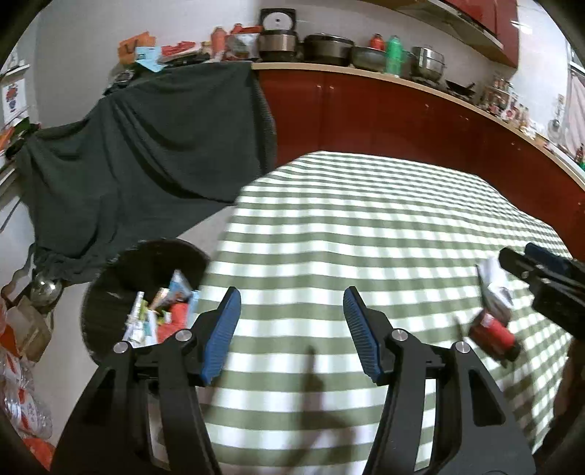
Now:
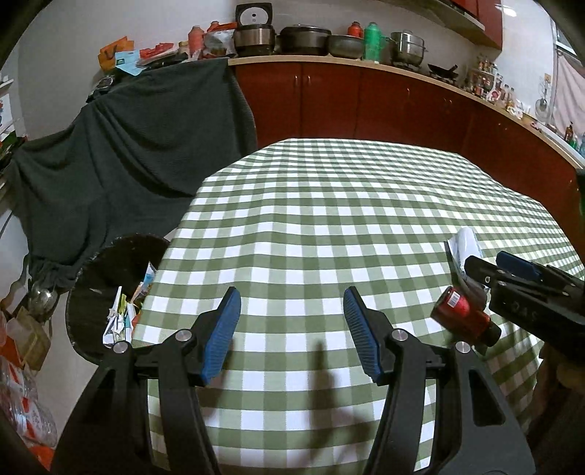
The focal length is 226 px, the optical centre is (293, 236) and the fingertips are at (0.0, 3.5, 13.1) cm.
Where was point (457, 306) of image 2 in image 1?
[489, 327]
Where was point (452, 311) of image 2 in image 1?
[484, 331]
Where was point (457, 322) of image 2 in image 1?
[484, 341]
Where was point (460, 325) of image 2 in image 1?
[486, 343]
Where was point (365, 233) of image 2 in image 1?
[384, 256]
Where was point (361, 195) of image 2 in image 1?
[387, 216]
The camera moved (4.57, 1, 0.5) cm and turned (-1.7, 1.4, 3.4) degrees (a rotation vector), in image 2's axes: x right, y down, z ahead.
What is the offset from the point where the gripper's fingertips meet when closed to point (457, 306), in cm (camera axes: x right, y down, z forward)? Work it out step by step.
In image 1: (489, 327)
Lens distortion: too large to triangulate
Depth by eye ~ 14.0 cm
Right of the camera ~ 13.2 cm
Down from the camera ~ 5.7 cm
Offset = (right, down, depth) - fingertips = (13.2, 5.7, 14.0) - (0.0, 3.5, 13.1) = (13.2, 2.2, 0.9) cm
Is that point where the fingertips would close? no
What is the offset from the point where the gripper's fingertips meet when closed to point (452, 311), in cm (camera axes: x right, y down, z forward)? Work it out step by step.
In image 1: (484, 331)
Lens distortion: too large to triangulate
Depth by eye ~ 14.2 cm
Right of the camera ~ 12.8 cm
Down from the camera ~ 6.1 cm
Offset = (right, down, depth) - fingertips = (12.8, 6.1, 14.2) - (0.0, 3.5, 13.1) = (12.8, 2.6, 1.1) cm
Is that point where the fingertips would close? no
